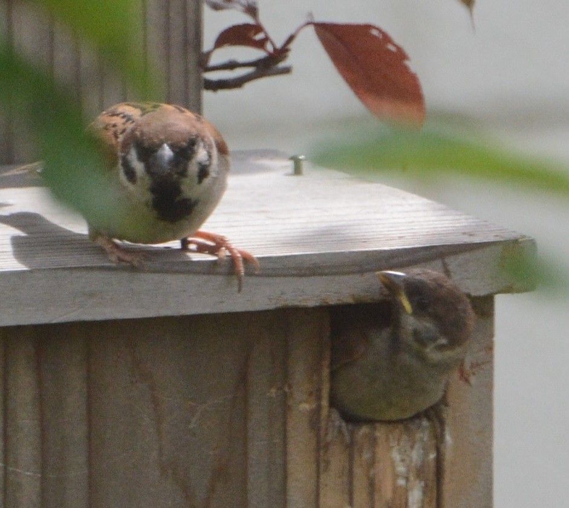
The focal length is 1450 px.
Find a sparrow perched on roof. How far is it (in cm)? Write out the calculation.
Location: (162, 180)
Opposite edges: (137, 104), (239, 289)
Size in the image = sqrt((239 - 137)^2 + (289 - 104)^2) = 211 px
Real size ≈ 7.0 cm
Depth = focal length * real size / size in the image = 1450 * 7.0 / 211 = 48.1 cm
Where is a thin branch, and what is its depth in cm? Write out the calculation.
Location: (244, 78)
Opposite edges: (204, 87), (292, 67)
Size in the image = sqrt((292 - 204)^2 + (87 - 67)^2) = 90 px
Real size ≈ 3.0 cm
Depth = focal length * real size / size in the image = 1450 * 3.0 / 90 = 48.3 cm
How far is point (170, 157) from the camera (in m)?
0.490
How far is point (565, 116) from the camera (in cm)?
24.0
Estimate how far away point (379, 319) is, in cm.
50.0
